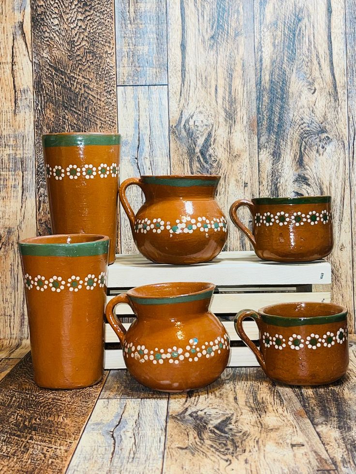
From where the picture was taken, the point at (143, 363) is about 0.949 metres away.
The estimated distance from the clay mug with handle near (299, 341) to the clay pot with handle near (172, 336) is 0.138 metres.
The z-distance from the camera to the clay pot with handle near (172, 336) is 0.946 metres.
The brown clay cup near (65, 308) and the wooden slat of crate near (217, 272) are 0.191 metres apart.
The 3D distance between the white wooden crate near (228, 294) and the point at (302, 366) comes to 0.147 metres.
From the lens, the clay mug with handle near (299, 341) is about 0.957 metres away.
